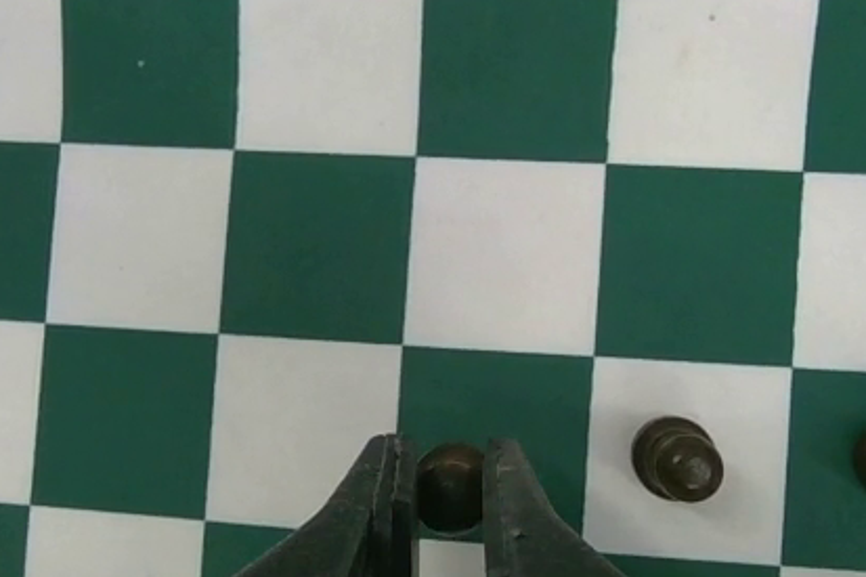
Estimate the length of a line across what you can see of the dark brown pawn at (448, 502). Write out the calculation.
Physical span ≈ 1.4 cm
Opposite edges: (447, 536), (450, 443)
Span in pixels = √((450 - 447)² + (536 - 443)²) = 93 px
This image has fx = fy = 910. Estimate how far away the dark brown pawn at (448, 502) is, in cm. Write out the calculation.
Depth = focal length × physical span / span in pixels = 910 × 1.4 / 93 = 13.7 cm
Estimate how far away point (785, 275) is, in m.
0.17
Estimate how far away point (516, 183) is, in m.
0.18
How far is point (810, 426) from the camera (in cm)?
17.0
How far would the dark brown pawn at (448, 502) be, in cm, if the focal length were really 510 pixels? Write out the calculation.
Depth = focal length × physical span / span in pixels = 510 × 1.4 / 93 = 7.7 cm
